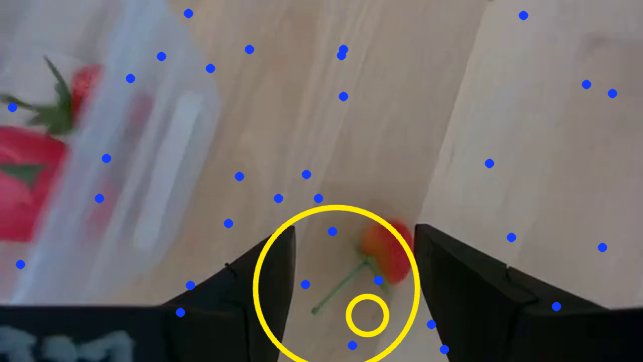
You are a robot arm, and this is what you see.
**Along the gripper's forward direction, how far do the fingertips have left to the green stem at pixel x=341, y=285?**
26 millimetres.

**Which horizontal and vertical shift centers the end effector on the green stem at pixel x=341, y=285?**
2 millimetres to the left, then 39 millimetres down.

